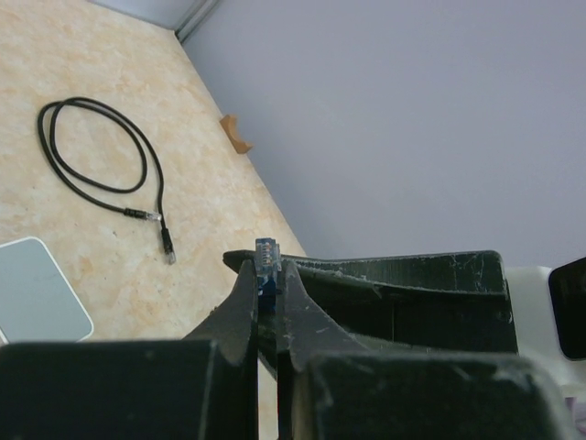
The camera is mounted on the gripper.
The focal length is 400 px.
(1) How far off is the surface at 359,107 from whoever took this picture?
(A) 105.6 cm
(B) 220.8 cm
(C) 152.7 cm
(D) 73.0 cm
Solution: D
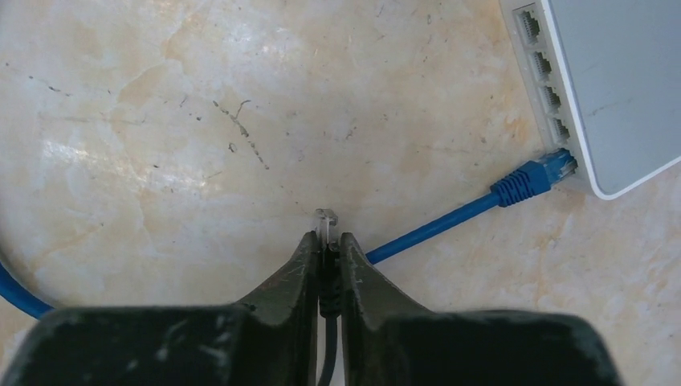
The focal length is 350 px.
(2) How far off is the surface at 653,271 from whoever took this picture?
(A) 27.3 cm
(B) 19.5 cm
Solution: B
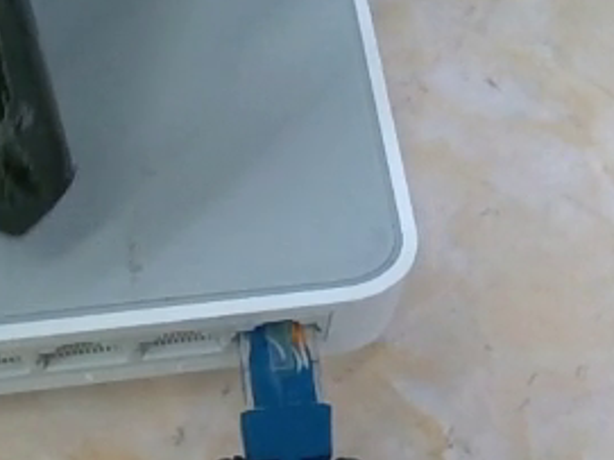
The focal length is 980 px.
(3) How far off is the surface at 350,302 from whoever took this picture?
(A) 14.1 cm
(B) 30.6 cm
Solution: A
